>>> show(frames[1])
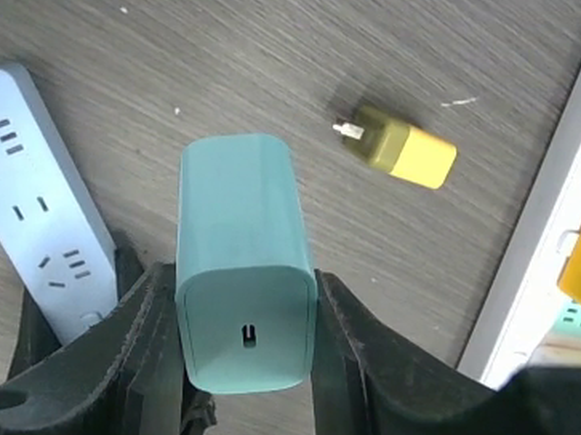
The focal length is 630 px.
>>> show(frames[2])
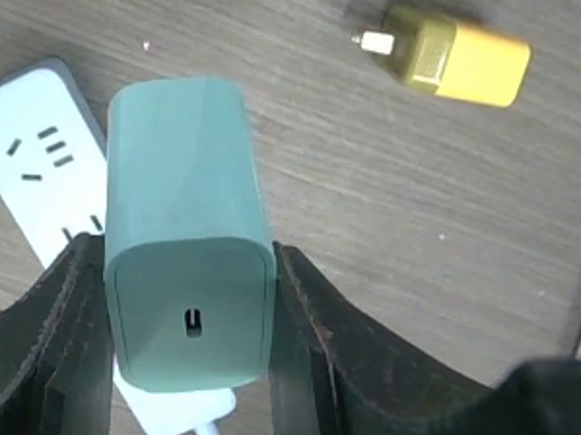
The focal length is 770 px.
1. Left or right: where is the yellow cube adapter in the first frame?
Right.
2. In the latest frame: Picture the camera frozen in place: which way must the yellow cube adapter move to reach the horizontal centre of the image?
Left.
